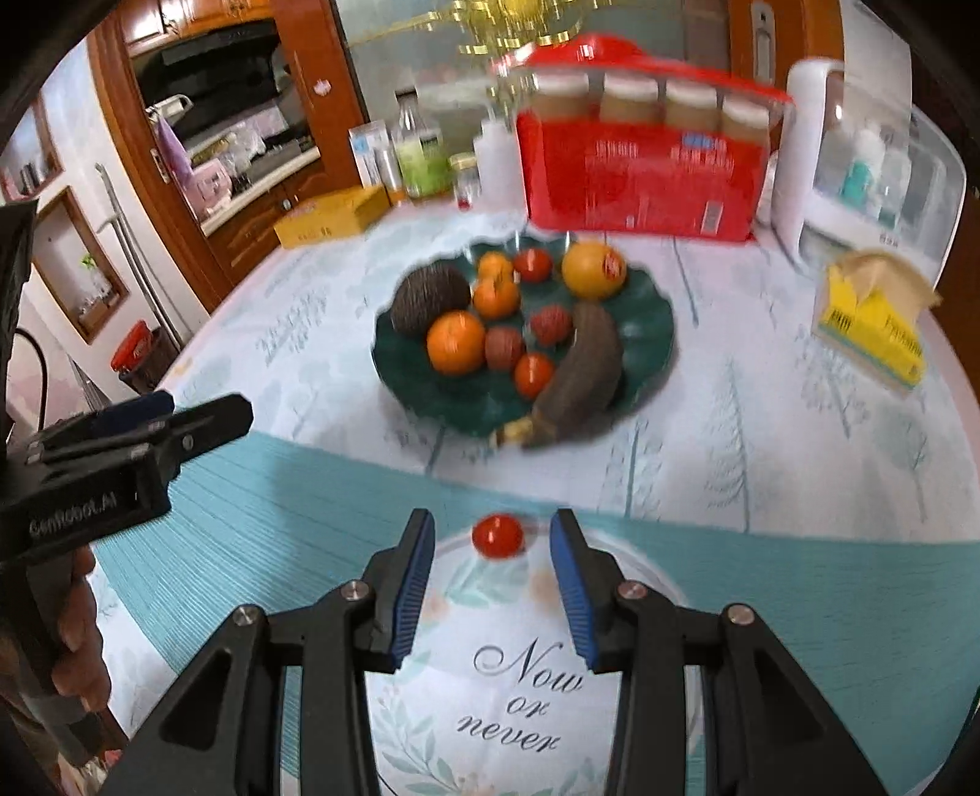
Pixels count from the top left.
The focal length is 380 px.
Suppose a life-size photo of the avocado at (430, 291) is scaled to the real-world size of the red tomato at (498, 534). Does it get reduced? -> yes
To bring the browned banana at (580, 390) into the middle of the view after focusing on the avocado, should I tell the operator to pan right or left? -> right
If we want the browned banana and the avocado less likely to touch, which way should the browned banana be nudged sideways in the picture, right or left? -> right
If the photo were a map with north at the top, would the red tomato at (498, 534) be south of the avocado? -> yes
